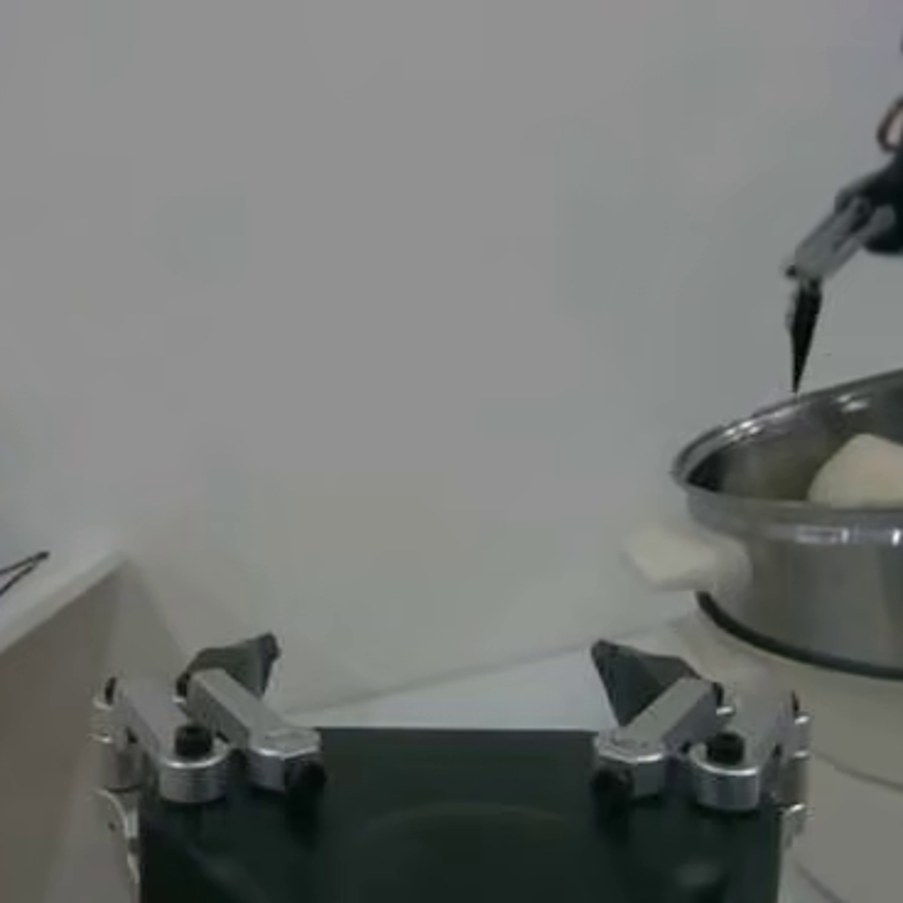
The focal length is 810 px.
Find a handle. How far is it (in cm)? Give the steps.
Pixel: (688, 560)
Edges: (629, 558), (747, 558)
Size in pixels = 747 - 629 = 118 px
Physical size ≈ 5.5 cm
Depth = focal length × physical size / size in pixels = 810 × 5.5 / 118 = 37.8 cm
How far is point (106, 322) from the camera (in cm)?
76.4
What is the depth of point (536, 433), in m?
0.744
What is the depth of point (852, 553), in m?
0.305
